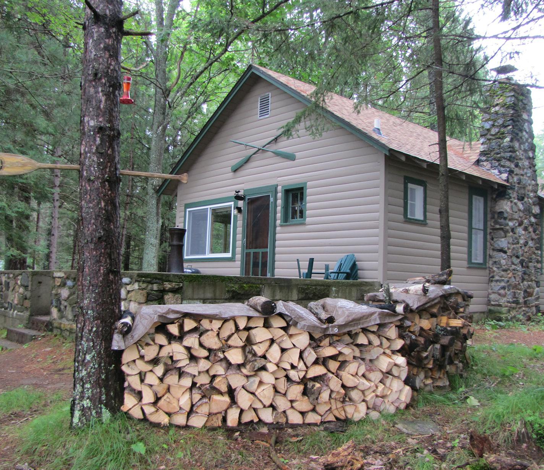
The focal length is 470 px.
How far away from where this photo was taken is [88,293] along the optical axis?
3.35m

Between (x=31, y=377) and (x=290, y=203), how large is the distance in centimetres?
577

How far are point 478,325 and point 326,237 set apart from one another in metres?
3.82

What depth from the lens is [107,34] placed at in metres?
3.60

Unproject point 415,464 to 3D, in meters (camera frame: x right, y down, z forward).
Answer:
(0.92, 1.47, 3.04)

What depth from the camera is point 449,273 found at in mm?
5008

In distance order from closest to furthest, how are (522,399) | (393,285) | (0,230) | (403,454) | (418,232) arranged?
(403,454) < (522,399) < (393,285) < (418,232) < (0,230)

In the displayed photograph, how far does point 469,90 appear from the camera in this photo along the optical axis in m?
7.22

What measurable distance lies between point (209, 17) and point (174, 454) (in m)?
9.85

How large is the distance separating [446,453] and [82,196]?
10.2 feet

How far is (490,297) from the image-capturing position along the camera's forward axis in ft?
33.4

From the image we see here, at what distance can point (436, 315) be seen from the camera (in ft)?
15.3

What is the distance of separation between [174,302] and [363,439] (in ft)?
8.45

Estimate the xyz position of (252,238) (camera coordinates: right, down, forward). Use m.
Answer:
(-0.41, 0.07, 10.09)

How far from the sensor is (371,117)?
10.4m

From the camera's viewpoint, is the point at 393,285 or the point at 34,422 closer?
the point at 34,422

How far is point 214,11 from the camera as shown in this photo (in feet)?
34.2

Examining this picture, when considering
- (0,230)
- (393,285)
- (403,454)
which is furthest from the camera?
(0,230)

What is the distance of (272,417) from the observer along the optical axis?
3.50 meters

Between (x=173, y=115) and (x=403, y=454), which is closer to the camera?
(x=403, y=454)

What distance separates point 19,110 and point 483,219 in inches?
420

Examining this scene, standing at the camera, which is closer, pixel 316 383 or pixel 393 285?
pixel 316 383

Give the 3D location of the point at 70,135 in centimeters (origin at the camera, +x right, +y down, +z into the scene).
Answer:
(-565, -280, 1331)
